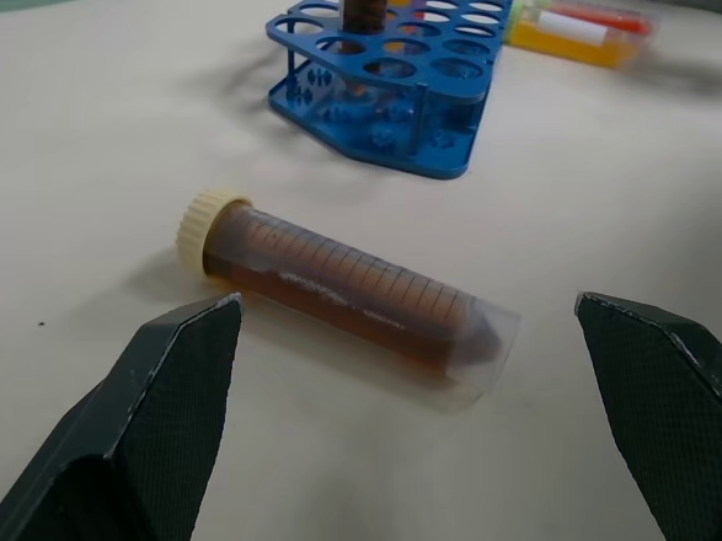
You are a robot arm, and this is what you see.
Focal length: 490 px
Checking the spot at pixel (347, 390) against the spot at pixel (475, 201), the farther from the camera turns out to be the spot at pixel (475, 201).
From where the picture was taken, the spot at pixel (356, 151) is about 256 millimeters away.
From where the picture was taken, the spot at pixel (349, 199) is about 234 millimeters away.
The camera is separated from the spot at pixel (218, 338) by 89 millimeters.
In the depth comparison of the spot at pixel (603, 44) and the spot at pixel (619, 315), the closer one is the spot at pixel (619, 315).
